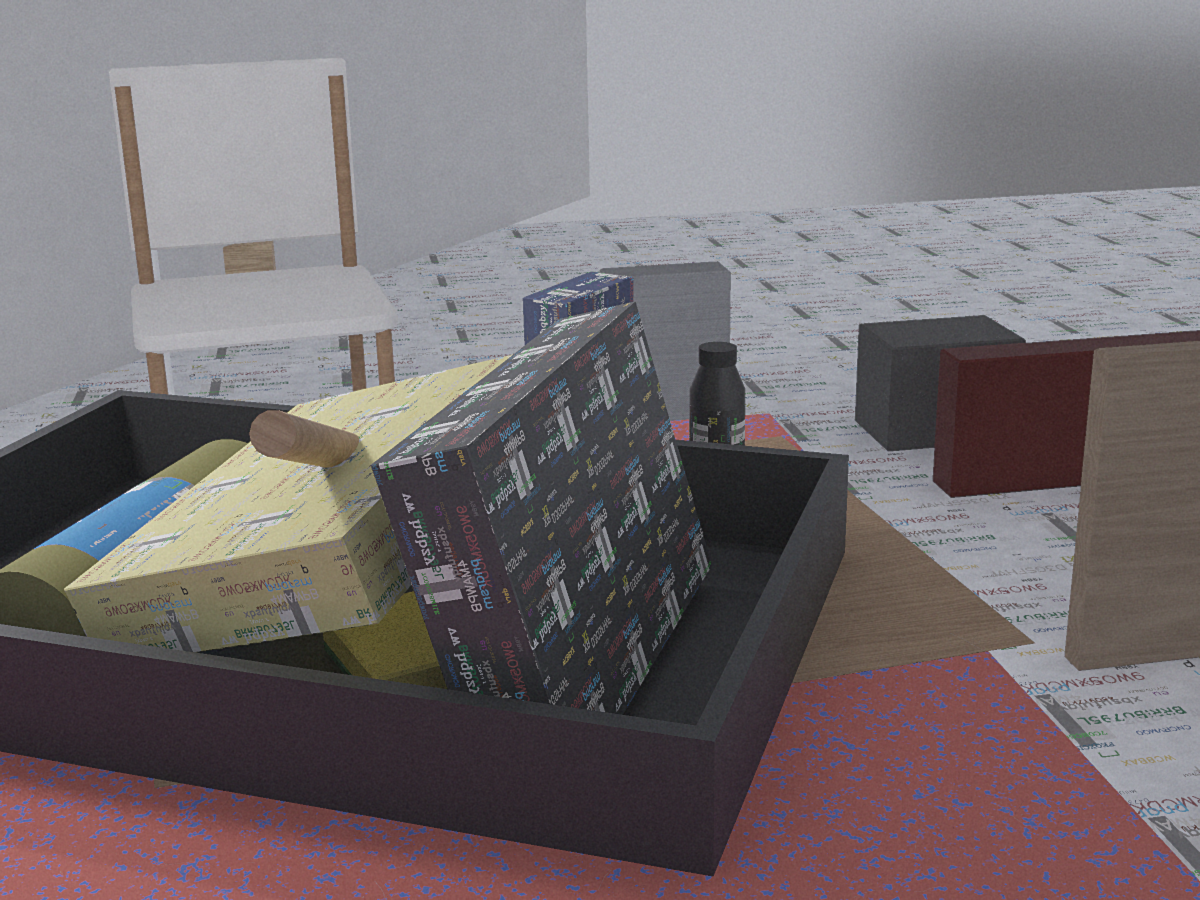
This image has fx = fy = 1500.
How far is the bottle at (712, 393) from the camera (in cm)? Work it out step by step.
Physical size ≈ 4.3 cm
Opposite edges: (689, 393), (744, 394)
Size in the image = √((744 − 689)² + (394 − 393)²) = 55 px
Depth = focal length × physical size / size in the image = 1500 × 4.3 / 55 = 117.3 cm
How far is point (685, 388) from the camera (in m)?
3.02
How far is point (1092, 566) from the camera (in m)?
2.23
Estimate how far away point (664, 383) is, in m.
3.00
